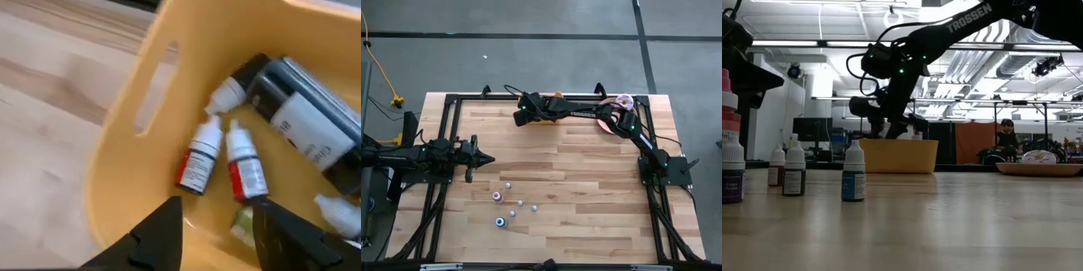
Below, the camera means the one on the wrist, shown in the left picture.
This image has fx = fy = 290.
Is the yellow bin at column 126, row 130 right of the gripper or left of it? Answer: Should be left.
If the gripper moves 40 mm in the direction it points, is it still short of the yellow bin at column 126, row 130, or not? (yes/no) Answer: No
